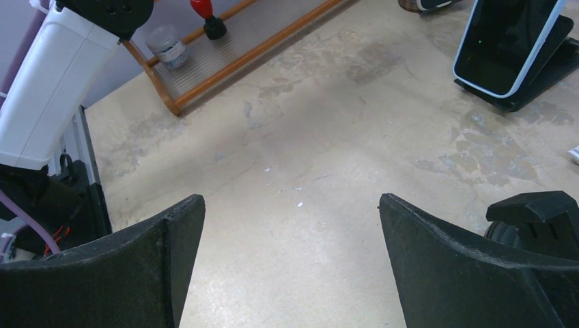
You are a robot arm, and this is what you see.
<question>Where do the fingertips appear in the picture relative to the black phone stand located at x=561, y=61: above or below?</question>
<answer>below</answer>
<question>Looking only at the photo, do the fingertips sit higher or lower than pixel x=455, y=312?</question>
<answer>higher</answer>
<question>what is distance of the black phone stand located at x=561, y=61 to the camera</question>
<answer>34.9 cm</answer>
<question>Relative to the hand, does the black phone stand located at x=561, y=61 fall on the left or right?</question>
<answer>right</answer>
